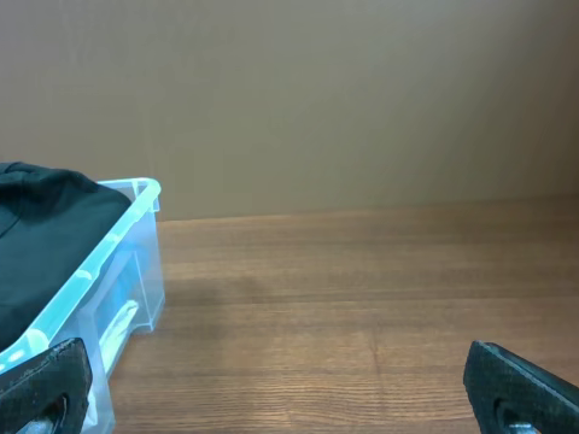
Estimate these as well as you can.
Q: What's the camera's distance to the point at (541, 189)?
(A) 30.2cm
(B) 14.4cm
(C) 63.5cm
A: (C) 63.5cm
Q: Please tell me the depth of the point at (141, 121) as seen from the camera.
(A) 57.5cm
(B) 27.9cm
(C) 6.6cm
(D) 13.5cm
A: (A) 57.5cm
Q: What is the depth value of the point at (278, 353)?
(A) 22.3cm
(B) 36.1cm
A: (B) 36.1cm
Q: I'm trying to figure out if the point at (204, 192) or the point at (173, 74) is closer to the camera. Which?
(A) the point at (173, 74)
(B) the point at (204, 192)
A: (A) the point at (173, 74)
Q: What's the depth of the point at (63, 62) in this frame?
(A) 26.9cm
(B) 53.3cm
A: (B) 53.3cm
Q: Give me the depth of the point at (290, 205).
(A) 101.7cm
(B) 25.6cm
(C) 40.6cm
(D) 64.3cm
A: (D) 64.3cm
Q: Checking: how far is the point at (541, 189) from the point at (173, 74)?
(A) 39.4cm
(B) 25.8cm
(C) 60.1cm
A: (C) 60.1cm
